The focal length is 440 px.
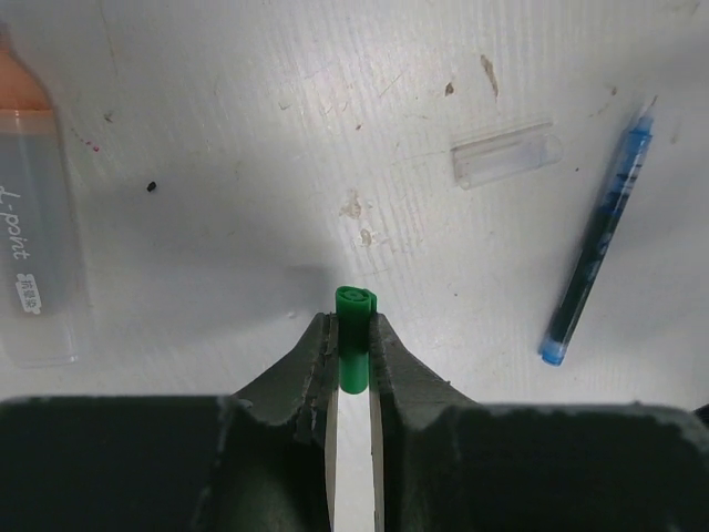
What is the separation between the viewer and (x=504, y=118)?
0.531ft

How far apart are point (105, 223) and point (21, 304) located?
3.3 cm

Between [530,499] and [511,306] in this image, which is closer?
[530,499]

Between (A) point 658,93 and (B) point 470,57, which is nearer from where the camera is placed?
(B) point 470,57

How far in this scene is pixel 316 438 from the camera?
0.234 feet

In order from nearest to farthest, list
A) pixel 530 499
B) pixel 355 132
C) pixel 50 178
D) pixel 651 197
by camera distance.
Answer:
pixel 530 499
pixel 50 178
pixel 355 132
pixel 651 197

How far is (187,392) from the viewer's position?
0.555 ft

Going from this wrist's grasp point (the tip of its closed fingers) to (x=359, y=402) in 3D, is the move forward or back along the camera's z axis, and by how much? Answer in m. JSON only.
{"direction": "forward", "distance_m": 0.046}

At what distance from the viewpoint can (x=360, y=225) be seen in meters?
0.162

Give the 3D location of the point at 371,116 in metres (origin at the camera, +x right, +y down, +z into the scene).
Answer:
(0.006, -0.052, 0.148)

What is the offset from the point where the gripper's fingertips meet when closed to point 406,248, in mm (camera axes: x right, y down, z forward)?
(20, -27, 22)

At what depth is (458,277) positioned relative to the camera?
18.4 centimetres

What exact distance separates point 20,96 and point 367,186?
103 mm

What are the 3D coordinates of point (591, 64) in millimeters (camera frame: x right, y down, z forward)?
(90, -78, 163)

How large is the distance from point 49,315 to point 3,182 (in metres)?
0.041

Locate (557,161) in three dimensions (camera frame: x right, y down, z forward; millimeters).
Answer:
(81, -43, 171)

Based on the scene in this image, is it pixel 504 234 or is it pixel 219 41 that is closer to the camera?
pixel 219 41

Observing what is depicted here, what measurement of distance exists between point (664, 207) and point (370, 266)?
145 mm

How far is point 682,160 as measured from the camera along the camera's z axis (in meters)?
0.193

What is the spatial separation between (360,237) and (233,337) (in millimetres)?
62

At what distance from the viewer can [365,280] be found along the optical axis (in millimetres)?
172

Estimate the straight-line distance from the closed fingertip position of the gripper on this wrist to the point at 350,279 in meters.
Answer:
0.025

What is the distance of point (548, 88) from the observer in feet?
0.531

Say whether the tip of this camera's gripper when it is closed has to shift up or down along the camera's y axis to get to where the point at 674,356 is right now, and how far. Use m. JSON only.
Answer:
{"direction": "down", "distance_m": 0.031}

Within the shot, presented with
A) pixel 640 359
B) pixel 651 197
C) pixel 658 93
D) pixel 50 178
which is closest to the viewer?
pixel 50 178

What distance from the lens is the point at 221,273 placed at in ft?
0.507

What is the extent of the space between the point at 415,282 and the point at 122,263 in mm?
109
